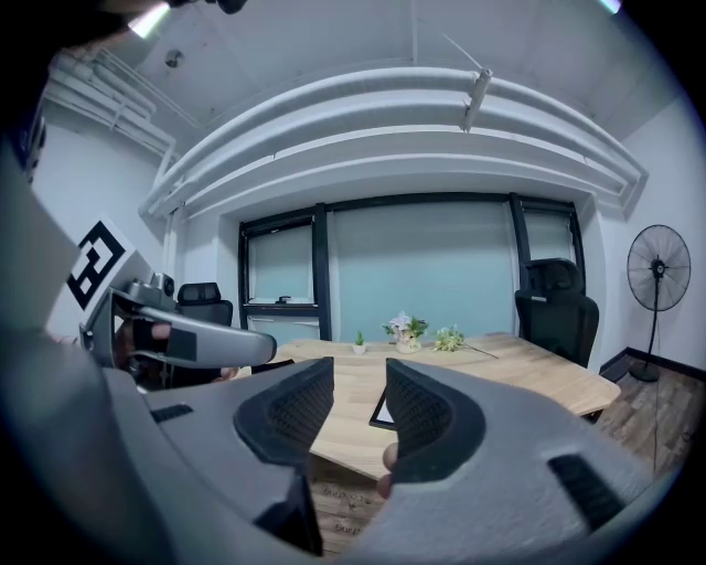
Camera-to-spot at <338, 142> range?
A. 75.0 inches
B. 17.0 inches
C. 35.7 inches
=> C
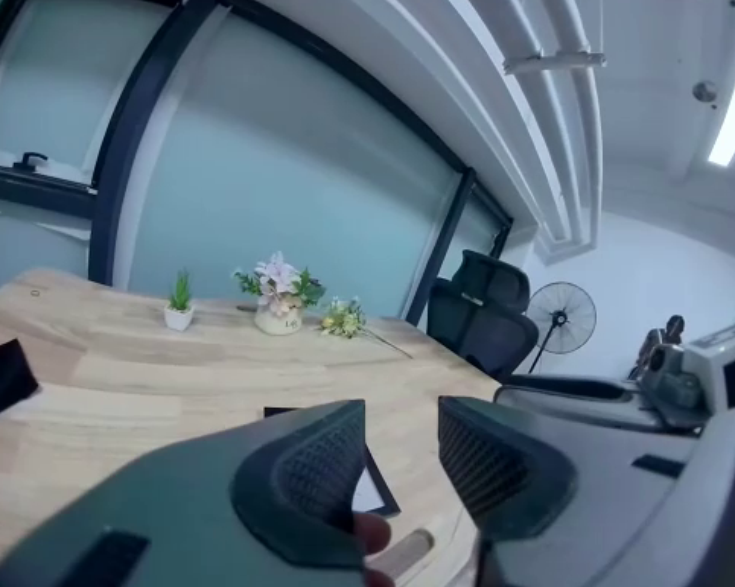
Camera-to-spot at <445, 210> range?
A. 142.6 inches
B. 226.0 inches
C. 56.8 inches
D. 90.0 inches
=> C
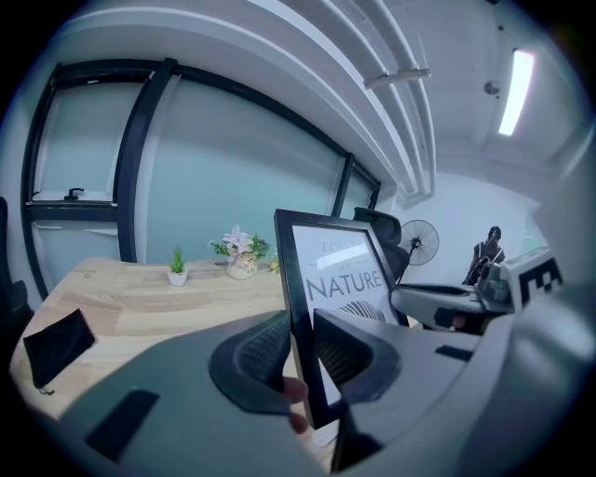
Camera-to-spot at <396, 274> range?
A. 26.5 inches
B. 43.7 inches
=> A
